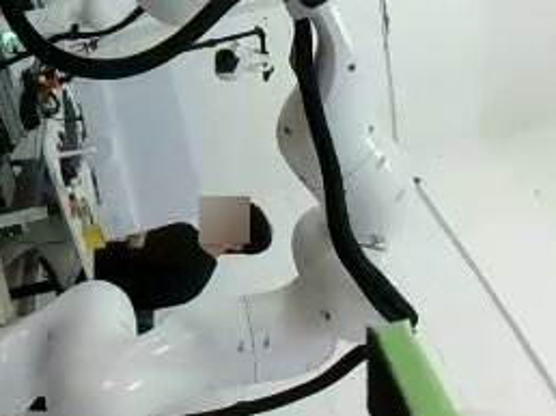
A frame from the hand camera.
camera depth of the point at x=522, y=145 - 466 centimeters.
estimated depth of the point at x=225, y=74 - 389 centimeters.
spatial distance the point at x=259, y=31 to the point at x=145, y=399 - 306 centimeters.
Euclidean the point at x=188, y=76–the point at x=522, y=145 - 209 centimeters.
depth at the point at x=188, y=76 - 405 centimeters.
